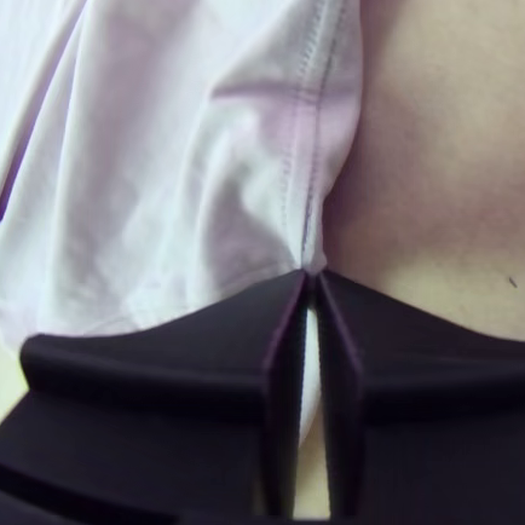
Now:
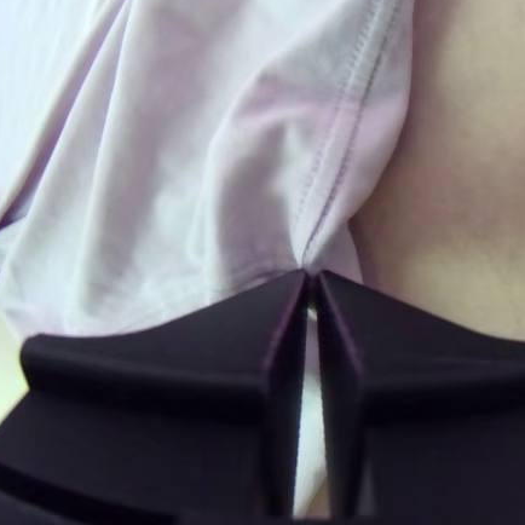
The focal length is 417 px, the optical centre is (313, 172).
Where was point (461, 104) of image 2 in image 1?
[408, 104]
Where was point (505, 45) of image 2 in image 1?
[455, 40]
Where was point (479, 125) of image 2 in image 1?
[427, 126]
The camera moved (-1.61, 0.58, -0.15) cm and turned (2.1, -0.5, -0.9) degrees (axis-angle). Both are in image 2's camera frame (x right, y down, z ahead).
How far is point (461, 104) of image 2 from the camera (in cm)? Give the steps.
Match in image 1: (408, 104)
Lens distortion: too large to triangulate
Depth by eye ≈ 12.0 cm
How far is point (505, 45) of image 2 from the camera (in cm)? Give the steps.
Match in image 1: (455, 40)
Lens distortion: too large to triangulate
Depth by eye ≈ 11.4 cm
